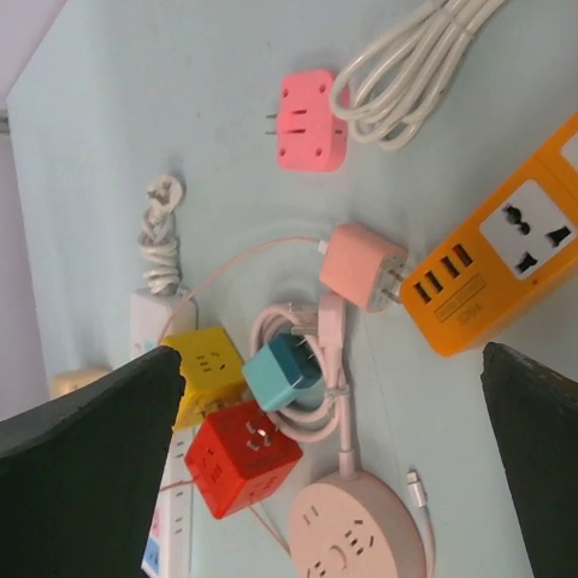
**Question:** Tell the distance of the fingers tips to the yellow cube at (210, 364). (Unit: cm)
**Answer:** 29.2

**Question:** fingers to the pink adapter at (308, 127) how far
(Unit: cm)
**Answer:** 23.2

